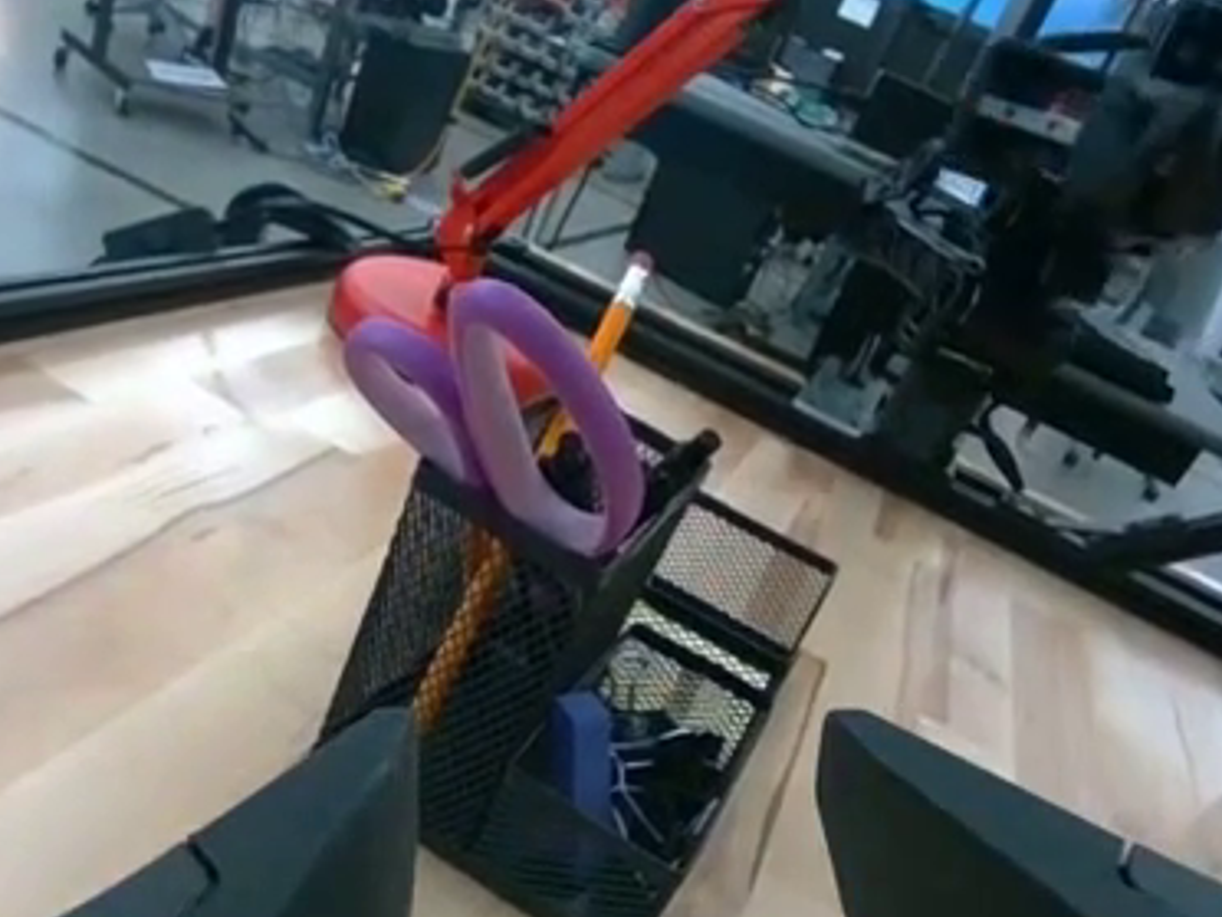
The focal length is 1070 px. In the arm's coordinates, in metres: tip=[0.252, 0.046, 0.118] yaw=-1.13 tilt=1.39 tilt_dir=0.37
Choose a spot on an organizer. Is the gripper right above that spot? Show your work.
Organizer: at (586, 724)
Going straight down, the gripper lands: below the image
Offset right in the image ≈ 0.050 m
Offset up in the image ≈ 0.158 m
Image right, in the arm's axes = (cos(yaw), sin(yaw)) = (cos(-1.13), sin(-1.13)) = (0.427, -0.904)
Image up, in the arm's axes = (-sin(yaw), cos(yaw)) = (0.904, 0.427)
Move = offset right · image right + offset up · image up = 0.050 · (0.427, -0.904) + 0.158 · (0.904, 0.427) = (0.164, 0.022) m
New position = tip + move = (0.252, 0.046) + (0.164, 0.022) = (0.416, 0.068) m
Distance to move = √(0.164² + 0.022²) = 0.165 m
Lined up (within 0.02 m)? 0.165 ≥ 0.02, so no
